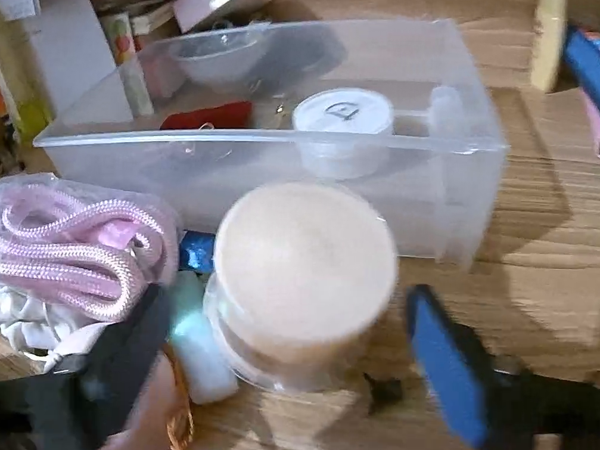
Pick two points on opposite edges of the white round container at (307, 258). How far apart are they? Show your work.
Real span ≈ 4.9 cm
Edge pixels: (216, 270), (386, 304)
Apparent span = √((386 - 216)² + (304 - 270)²) = 173 px
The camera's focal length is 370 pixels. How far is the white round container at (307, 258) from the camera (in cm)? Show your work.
Depth = focal length · real span / apparent span = 370 · 4.9 / 173 = 10.5 cm
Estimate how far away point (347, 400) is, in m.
0.13
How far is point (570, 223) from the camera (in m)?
0.17
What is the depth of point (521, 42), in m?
0.30
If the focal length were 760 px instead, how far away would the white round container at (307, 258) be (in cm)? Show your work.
Depth = focal length · real span / apparent span = 760 · 4.9 / 173 = 21.5 cm
